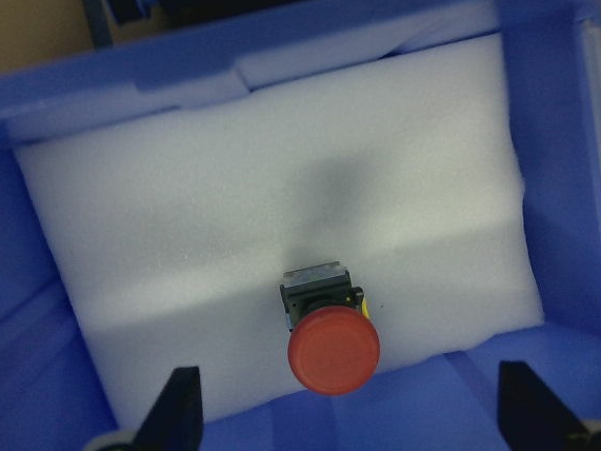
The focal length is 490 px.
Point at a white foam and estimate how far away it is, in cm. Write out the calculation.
Pixel: (377, 167)
Opposite edges: (69, 294), (522, 184)
Span in the image = √((522 - 69)² + (294 - 184)²) = 466 px
Real span ≈ 25.6 cm
Distance = focal length · real span / span in the image = 490 · 25.6 / 466 = 26.9 cm
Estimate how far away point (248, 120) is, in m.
0.257
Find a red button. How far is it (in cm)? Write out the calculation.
Pixel: (333, 350)
Opposite edges: (288, 350), (379, 350)
Span in the image = 379 - 288 = 91 px
Real span ≈ 3.7 cm
Distance = focal length · real span / span in the image = 490 · 3.7 / 91 = 19.9 cm
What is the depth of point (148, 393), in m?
0.276
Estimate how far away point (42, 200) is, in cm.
25.3
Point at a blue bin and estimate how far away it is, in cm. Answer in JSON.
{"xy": [38, 397], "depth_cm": 22.8}
